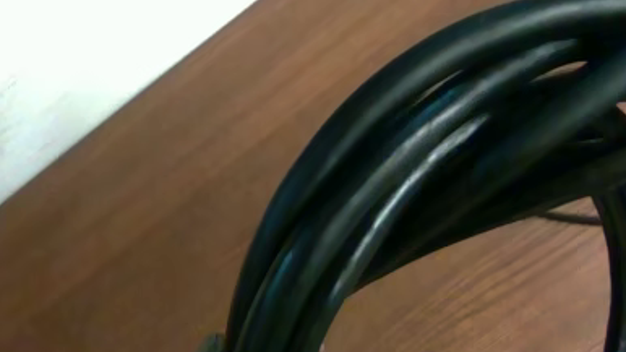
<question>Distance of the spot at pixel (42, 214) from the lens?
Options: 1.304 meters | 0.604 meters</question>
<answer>0.604 meters</answer>
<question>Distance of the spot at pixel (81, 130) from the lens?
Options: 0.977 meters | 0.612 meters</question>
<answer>0.612 meters</answer>
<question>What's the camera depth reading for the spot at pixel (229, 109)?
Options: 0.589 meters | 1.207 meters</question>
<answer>0.589 meters</answer>
